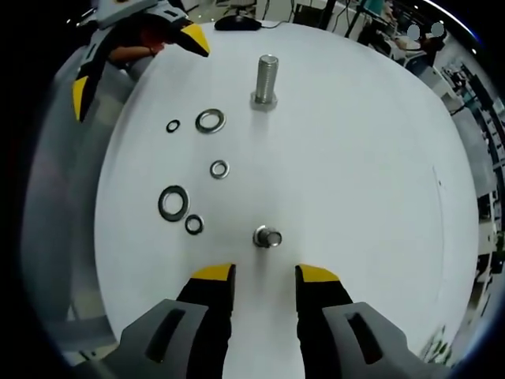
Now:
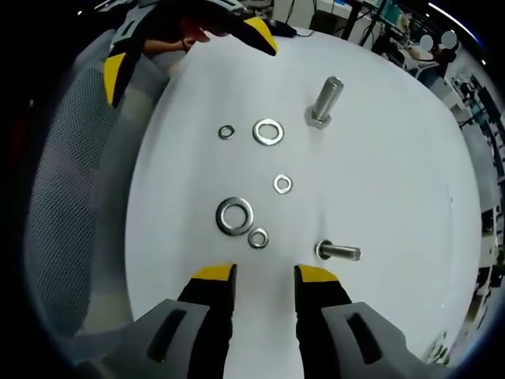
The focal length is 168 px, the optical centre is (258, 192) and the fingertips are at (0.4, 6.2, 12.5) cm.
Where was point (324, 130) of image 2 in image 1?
[269, 113]
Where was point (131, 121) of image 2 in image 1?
[103, 126]
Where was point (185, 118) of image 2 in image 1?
[142, 119]
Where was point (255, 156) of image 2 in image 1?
[197, 145]
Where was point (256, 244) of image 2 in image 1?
[192, 230]
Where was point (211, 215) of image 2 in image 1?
[155, 204]
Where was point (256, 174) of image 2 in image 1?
[198, 161]
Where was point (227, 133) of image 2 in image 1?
[174, 126]
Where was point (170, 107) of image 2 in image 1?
[133, 111]
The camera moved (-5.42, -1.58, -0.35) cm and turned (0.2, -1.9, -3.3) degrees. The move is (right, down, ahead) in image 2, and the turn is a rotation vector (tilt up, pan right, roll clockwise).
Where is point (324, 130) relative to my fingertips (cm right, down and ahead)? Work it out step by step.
In image 1: (269, 113)
Lens distortion: too large to triangulate
Depth by eye ~ 18.4 cm
Right of the camera ~ 8.0 cm
Down from the camera ~ -7.6 cm
From the fingertips = (right, down, depth) - fingertips = (8.0, -7.6, 18.4) - (0.4, 6.2, 12.5) = (7.6, -13.8, 5.9) cm
If I closed now, would that point be between the fingertips? no
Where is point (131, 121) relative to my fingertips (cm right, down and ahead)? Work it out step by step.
In image 1: (103, 126)
Lens distortion: too large to triangulate
Depth by eye ~ 17.0 cm
Right of the camera ~ -18.0 cm
Down from the camera ~ -10.1 cm
From the fingertips = (right, down, depth) - fingertips = (-18.0, -10.1, 17.0) - (0.4, 6.2, 12.5) = (-18.4, -16.3, 4.5) cm
If I closed now, would that point be between the fingertips? no
